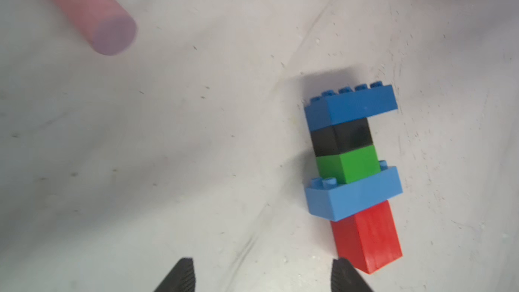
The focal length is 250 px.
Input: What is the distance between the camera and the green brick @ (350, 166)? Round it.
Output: The green brick @ (350, 166) sits about 7 in away.
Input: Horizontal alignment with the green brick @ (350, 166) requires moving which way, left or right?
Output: I'd say right.
